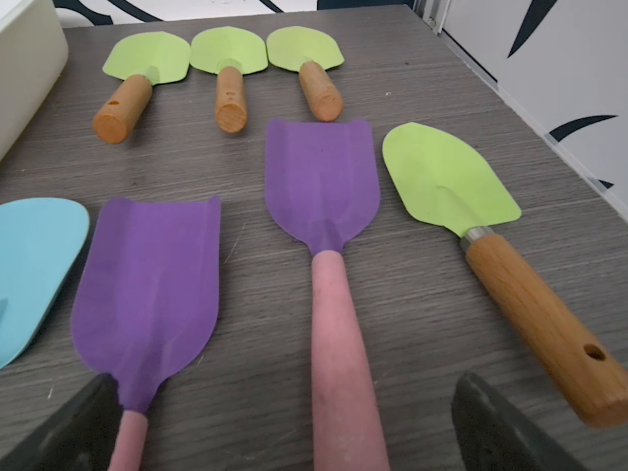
**Question:** If the hand keeps moving straight where it points, how far until the fingertips are level with the pink-handled purple shovel at (x=322, y=180)?
(A) 13.8 cm
(B) 29.9 cm
**Answer:** A

**Question:** So is the pink-handled purple shovel at (x=322, y=180) left of the fingers, or right of them?
(A) right
(B) left
**Answer:** A

